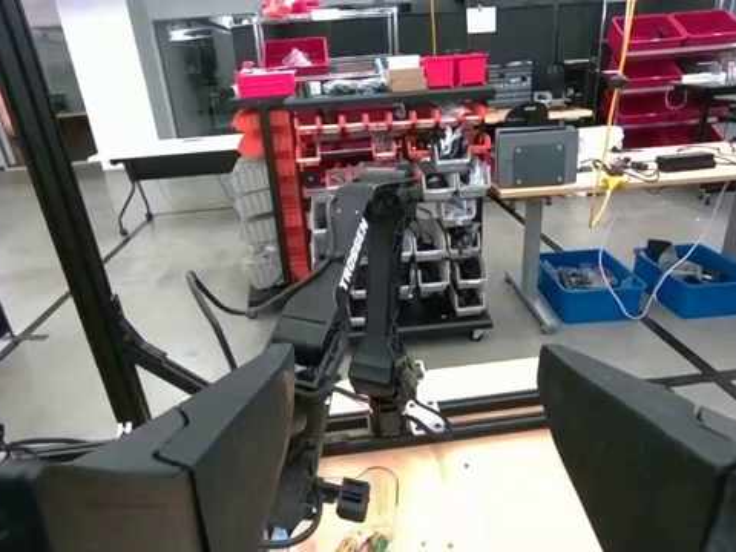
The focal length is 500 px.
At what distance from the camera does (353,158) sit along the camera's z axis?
229.4 centimetres

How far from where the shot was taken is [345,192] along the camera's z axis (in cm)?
58.9

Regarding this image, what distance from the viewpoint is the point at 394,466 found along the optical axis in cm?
71.6

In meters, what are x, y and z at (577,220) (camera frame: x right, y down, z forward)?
(1.598, -0.427, 3.772)

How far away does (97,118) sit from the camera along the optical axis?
467.1cm

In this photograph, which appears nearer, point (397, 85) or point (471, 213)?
point (397, 85)

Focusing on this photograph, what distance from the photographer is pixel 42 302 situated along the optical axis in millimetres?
3157

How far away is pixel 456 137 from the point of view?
2.130 metres

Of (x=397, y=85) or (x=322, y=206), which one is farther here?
(x=322, y=206)

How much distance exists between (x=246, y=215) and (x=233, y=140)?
1884 millimetres

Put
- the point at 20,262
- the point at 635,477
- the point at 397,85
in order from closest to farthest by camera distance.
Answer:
1. the point at 635,477
2. the point at 397,85
3. the point at 20,262

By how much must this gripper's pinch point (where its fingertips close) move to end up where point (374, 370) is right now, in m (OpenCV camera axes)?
(-0.001, 0.114, 0.593)

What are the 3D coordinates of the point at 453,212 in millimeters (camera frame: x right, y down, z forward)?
(383, -286, 2231)

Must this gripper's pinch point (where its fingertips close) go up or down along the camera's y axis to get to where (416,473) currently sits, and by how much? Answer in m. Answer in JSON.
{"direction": "down", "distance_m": 0.261}

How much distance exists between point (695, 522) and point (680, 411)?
0.051ft

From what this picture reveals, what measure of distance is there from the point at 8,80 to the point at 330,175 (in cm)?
181.8

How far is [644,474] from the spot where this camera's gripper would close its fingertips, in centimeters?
4.9

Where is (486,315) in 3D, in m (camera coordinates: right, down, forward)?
(0.593, 0.195, 2.474)

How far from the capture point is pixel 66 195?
0.559 m

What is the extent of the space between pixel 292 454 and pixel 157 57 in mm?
4935

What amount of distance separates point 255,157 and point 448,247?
1.095 m

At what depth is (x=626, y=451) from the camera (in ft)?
0.248

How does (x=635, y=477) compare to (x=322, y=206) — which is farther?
(x=322, y=206)

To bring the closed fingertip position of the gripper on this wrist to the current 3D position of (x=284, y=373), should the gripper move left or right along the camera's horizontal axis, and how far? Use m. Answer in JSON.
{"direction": "left", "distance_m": 0.027}

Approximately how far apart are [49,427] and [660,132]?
4.955m

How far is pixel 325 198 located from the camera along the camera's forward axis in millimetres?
2351

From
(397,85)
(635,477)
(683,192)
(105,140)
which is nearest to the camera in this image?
(635,477)
